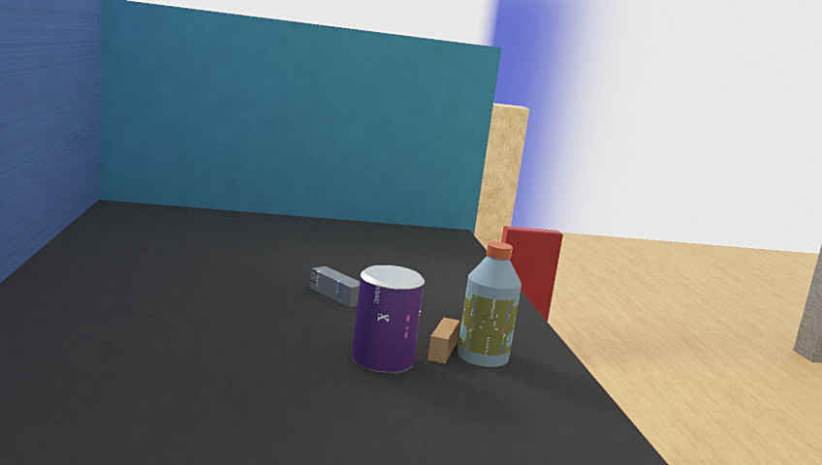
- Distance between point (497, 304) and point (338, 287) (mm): 266 millimetres
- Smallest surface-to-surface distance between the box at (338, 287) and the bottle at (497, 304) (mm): 175 millimetres
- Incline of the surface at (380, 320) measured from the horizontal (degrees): 90°
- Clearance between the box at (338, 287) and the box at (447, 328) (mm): 146 millimetres
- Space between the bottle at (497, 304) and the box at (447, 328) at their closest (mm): 6 millimetres
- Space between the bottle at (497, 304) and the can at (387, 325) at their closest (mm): 66 millimetres
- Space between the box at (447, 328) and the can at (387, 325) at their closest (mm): 20 millimetres
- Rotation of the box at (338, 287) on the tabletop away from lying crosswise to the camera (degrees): 44°
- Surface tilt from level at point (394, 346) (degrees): 90°
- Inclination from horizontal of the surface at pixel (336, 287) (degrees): 89°
